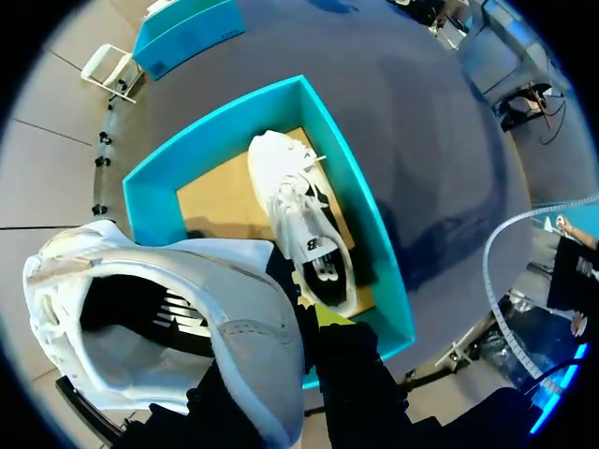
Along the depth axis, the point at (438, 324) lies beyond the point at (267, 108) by 9.4 centimetres.
